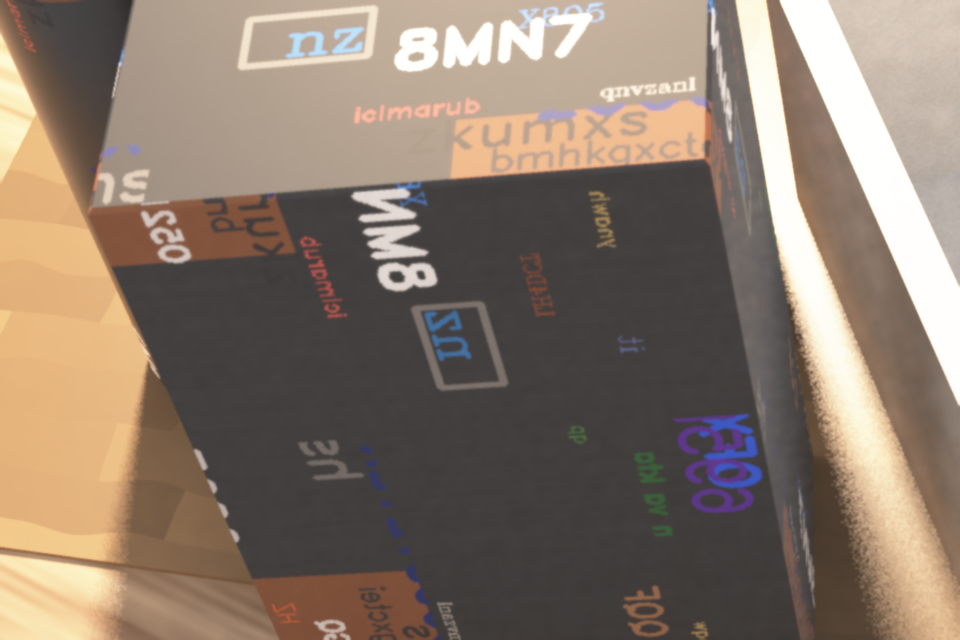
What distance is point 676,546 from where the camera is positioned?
1.589ft

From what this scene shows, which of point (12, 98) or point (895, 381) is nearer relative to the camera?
point (895, 381)

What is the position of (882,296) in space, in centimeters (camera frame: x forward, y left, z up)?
(52.5, -7.6, 0.4)

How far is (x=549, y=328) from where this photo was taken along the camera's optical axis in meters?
0.440

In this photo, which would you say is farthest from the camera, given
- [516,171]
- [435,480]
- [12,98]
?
[12,98]

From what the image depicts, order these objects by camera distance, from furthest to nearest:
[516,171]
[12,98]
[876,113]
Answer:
1. [12,98]
2. [876,113]
3. [516,171]

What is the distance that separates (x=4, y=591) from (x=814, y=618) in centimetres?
17.1

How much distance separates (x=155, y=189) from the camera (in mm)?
426

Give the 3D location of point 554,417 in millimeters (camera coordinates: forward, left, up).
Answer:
(458, -12, -16)

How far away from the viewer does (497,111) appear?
0.422 m

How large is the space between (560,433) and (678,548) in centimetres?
3.8

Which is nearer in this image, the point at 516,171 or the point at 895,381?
the point at 516,171

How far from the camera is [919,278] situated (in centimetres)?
49.2

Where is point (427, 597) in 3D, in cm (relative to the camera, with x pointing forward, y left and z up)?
(50.2, 0.9, -5.0)

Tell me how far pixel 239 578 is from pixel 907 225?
0.532 feet

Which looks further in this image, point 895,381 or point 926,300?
point 895,381

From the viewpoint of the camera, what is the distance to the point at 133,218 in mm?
426

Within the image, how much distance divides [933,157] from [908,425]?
0.080 meters

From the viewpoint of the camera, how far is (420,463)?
18.53 inches

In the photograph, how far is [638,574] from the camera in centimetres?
49.2

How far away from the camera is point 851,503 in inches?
21.87

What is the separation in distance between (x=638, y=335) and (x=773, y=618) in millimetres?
84

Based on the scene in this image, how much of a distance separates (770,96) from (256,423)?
20.7 cm
